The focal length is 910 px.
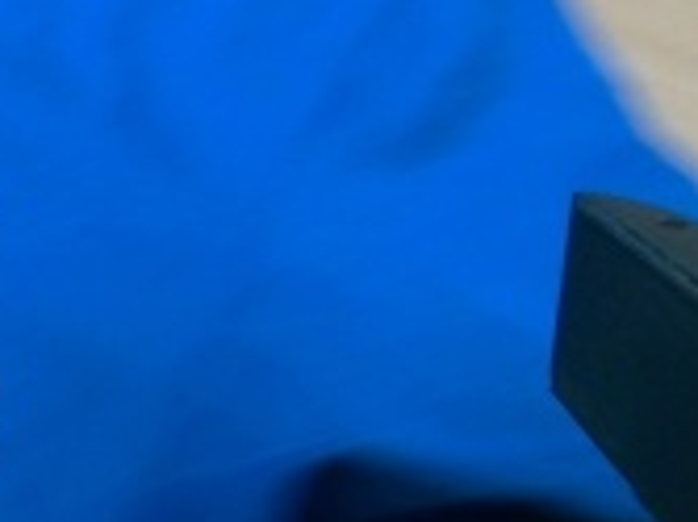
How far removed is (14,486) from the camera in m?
0.126

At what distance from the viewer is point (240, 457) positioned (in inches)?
5.34

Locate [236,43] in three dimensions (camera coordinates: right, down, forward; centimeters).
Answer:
(-2.3, -4.4, 18.0)

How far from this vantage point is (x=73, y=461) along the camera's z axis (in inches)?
5.10

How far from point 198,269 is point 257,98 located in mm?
40

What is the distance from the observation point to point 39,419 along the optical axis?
5.20 inches

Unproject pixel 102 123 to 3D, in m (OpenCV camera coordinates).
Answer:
(-0.046, -0.026, 0.164)

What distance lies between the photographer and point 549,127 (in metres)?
0.182

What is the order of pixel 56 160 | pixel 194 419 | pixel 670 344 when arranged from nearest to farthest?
1. pixel 670 344
2. pixel 194 419
3. pixel 56 160

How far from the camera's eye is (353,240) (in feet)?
0.525

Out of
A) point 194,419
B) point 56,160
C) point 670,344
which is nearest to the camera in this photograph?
point 670,344

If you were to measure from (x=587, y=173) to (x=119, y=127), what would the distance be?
0.087 m

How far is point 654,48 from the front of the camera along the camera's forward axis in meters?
0.200

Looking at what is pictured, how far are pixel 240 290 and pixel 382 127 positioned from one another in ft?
0.151

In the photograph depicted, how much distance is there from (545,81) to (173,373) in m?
0.097

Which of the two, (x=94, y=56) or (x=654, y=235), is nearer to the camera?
(x=654, y=235)

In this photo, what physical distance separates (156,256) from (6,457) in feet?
0.134

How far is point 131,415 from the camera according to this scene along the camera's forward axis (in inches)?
5.32

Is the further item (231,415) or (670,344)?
(231,415)

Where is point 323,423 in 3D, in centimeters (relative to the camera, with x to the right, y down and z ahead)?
(-0.4, 2.4, 14.1)

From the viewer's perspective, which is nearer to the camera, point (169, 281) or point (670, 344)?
point (670, 344)

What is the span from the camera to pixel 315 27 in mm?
186

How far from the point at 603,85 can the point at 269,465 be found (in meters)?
0.105
